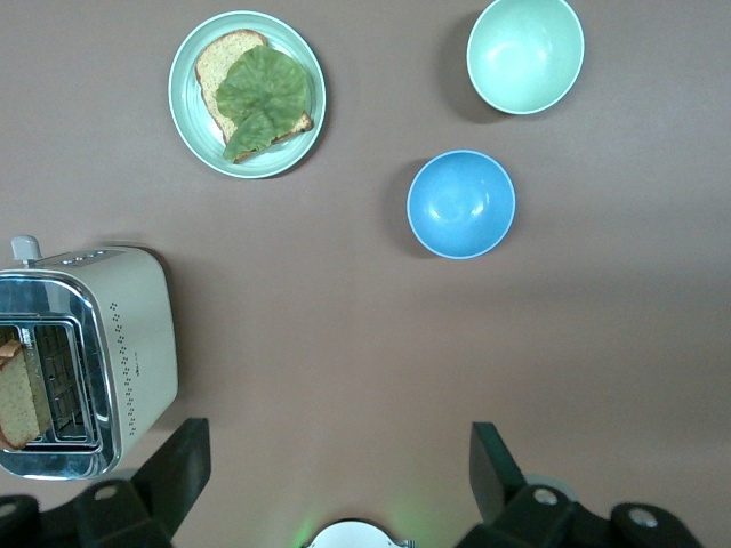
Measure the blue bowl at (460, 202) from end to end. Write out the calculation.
Physical size ≈ 13.6 cm
Endpoints: (461, 150), (461, 258)
Size in pixels = 258 - 150 = 108 px
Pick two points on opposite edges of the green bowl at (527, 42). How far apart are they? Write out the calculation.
Physical size ≈ 13.2 cm
Endpoints: (467, 57), (583, 57)
Size in pixels = 583 - 467 = 116 px
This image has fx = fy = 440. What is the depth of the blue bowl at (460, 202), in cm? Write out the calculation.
Depth = focal length * physical size / size in pixels = 440 * 13.6 / 108 = 55.4 cm
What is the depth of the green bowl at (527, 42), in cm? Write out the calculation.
Depth = focal length * physical size / size in pixels = 440 * 13.2 / 116 = 50.1 cm
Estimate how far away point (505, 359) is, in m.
0.652
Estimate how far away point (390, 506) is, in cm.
71.4
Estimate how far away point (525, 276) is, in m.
0.624
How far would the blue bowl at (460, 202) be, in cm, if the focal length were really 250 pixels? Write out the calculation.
Depth = focal length * physical size / size in pixels = 250 * 13.6 / 108 = 31.5 cm
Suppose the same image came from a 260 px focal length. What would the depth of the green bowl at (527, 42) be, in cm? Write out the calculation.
Depth = focal length * physical size / size in pixels = 260 * 13.2 / 116 = 29.6 cm
